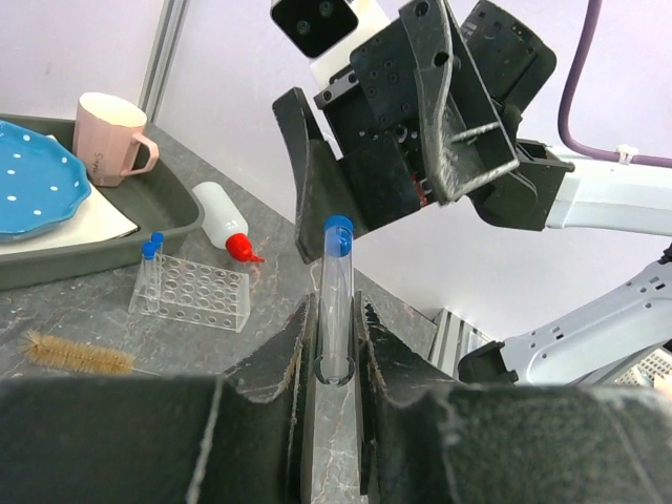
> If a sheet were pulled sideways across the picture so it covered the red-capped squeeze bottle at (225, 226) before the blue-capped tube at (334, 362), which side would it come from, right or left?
left
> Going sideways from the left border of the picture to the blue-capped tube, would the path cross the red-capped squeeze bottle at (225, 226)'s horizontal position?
yes
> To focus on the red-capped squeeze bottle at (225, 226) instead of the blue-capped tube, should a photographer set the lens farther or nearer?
farther
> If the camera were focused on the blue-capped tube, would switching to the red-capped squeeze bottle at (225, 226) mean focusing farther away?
yes
